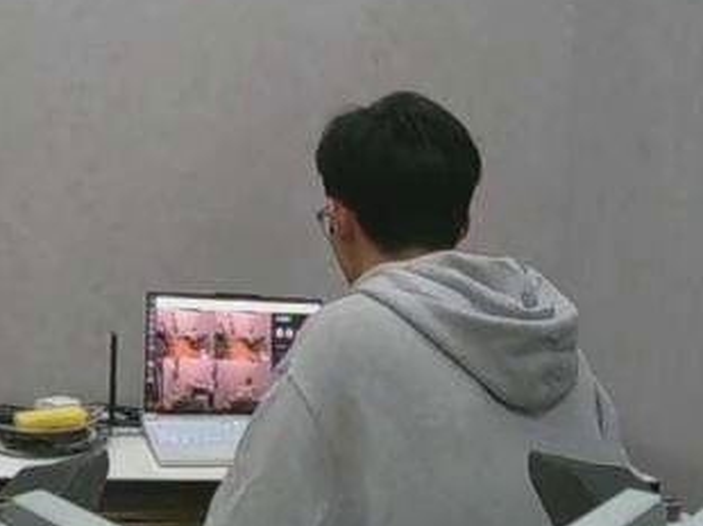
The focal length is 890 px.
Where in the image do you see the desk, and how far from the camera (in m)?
[168, 497], 1.361 m

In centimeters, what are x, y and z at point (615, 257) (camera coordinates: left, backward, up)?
(-52.6, -182.8, 1.1)

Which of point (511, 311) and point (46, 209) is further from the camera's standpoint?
point (46, 209)

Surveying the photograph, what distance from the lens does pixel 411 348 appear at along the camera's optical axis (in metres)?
0.899

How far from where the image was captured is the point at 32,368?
5.771 ft

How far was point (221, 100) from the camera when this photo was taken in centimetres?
183.9

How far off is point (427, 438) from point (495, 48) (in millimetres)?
1308

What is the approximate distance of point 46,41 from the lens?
174.4 cm

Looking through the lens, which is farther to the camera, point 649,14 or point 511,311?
point 649,14

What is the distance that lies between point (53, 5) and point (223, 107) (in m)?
0.397

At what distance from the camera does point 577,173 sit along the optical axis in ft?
6.495

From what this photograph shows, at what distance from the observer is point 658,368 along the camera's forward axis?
1.670 metres

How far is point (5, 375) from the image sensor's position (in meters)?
1.746

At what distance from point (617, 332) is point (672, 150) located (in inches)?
14.66

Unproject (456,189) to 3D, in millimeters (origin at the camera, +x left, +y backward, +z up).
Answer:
(-123, -1063, 87)

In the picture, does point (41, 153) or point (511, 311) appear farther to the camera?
point (41, 153)

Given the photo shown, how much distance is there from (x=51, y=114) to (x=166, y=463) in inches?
30.80

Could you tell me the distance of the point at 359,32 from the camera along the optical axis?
6.262 ft
